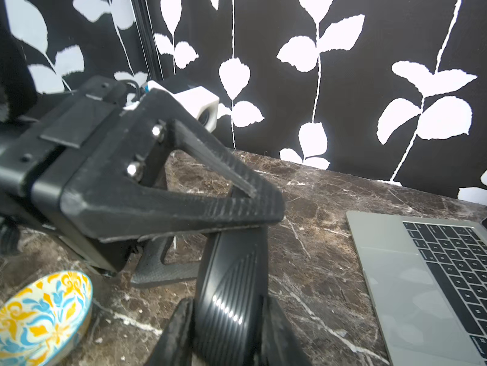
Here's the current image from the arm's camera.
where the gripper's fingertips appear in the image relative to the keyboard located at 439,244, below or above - Below.
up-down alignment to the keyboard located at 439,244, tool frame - 13.9cm down.
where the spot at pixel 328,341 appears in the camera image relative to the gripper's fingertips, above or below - Below.
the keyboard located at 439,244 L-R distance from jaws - 35.1cm to the right.
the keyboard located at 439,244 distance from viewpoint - 33.6cm.
